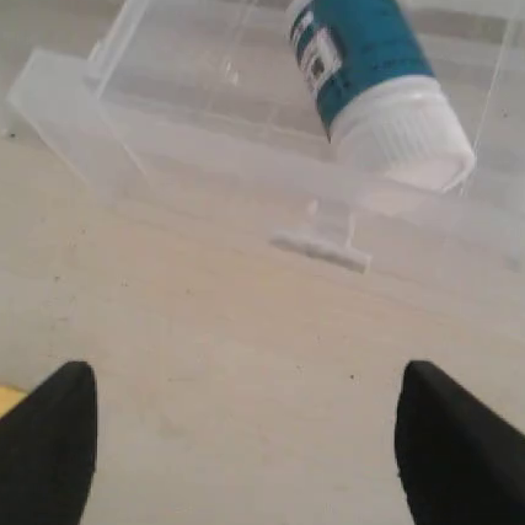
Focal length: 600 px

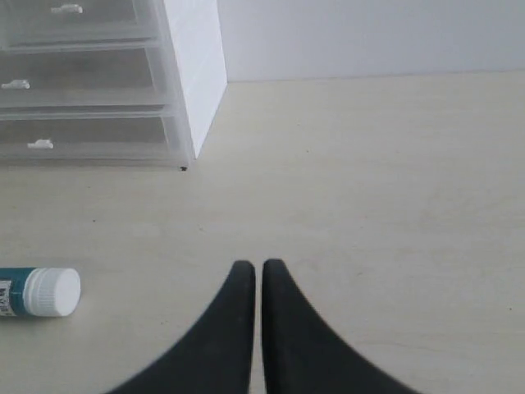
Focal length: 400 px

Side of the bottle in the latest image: left.
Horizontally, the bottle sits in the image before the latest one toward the right.
